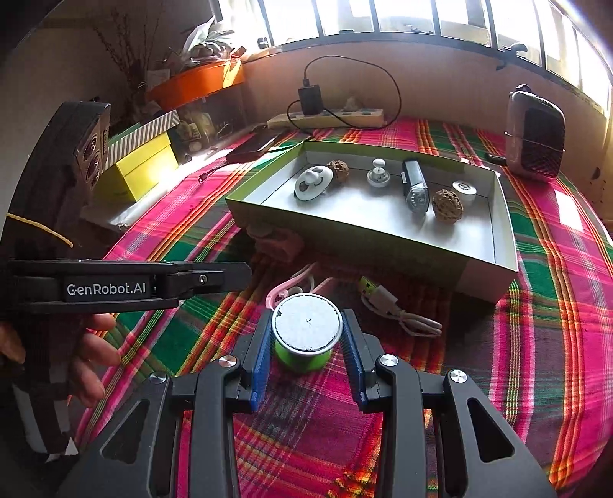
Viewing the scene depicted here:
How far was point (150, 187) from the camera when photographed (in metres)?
0.407

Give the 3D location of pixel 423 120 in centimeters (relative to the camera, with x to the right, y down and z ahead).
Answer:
(26.8, -31.0, 42.0)

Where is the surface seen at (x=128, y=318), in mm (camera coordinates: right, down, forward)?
(-170, 59, 176)

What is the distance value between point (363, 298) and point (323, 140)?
318 millimetres

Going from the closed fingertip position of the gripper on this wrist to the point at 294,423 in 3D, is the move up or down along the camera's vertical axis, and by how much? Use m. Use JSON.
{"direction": "down", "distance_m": 0.054}

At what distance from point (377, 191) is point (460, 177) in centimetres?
9.8

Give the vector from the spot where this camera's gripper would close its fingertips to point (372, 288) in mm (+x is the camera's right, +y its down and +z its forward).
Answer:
(40, -18, 9)

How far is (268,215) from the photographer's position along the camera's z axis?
0.622 ft

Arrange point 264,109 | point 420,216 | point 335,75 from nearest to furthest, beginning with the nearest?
1. point 420,216
2. point 335,75
3. point 264,109

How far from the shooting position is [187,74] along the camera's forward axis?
1.181 ft

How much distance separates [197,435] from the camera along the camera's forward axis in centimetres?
4.3

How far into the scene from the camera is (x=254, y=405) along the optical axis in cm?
6.5

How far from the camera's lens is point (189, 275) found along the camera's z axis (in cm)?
10.5

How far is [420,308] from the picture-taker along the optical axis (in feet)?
0.454

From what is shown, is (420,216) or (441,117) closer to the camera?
(420,216)

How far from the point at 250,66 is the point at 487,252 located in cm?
69.0

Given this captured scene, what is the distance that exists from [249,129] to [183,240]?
1.523 feet

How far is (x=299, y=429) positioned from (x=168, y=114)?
57.2cm

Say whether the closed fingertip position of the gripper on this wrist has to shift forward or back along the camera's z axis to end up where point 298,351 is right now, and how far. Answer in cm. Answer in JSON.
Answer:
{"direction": "back", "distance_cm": 3.0}

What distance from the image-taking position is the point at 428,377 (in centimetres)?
7.0

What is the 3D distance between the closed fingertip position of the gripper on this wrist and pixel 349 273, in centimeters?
5.7

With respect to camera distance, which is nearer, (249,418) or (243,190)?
(249,418)

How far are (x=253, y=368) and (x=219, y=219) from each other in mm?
214

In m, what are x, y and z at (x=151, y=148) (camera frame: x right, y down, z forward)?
(-0.321, -0.228, 0.379)

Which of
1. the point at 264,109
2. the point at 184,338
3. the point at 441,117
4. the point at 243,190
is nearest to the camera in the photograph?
the point at 184,338

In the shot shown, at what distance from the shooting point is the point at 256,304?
0.166 m
